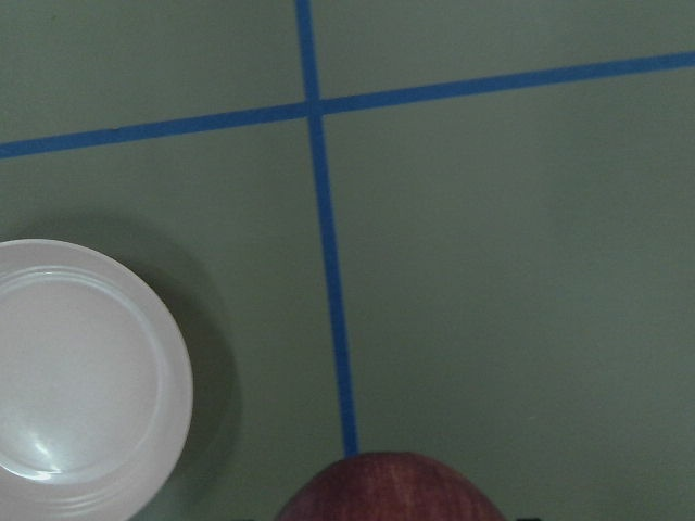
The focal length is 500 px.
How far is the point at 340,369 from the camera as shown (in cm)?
34.8

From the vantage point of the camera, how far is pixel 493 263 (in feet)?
1.132

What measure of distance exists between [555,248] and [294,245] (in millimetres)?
178

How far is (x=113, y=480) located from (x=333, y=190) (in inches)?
9.73

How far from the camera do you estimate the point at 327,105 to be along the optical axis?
1.116ft

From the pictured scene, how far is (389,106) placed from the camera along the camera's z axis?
0.340 m

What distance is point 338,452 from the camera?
1.144ft

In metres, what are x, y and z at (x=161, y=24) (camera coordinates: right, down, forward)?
(-0.125, -0.160, 0.337)

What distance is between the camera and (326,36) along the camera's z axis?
0.338m

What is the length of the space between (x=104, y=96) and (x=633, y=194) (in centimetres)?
36.5

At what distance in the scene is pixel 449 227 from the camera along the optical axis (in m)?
0.344

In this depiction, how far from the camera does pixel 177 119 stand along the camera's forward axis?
0.340 meters

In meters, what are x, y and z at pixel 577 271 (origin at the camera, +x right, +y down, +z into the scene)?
(0.158, 0.006, 0.346)

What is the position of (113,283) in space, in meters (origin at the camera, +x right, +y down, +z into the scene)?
(-0.155, 0.014, 0.335)

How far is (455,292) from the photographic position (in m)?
0.346

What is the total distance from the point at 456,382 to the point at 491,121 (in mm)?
181

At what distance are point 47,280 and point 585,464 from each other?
0.391m

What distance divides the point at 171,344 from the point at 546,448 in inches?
10.48
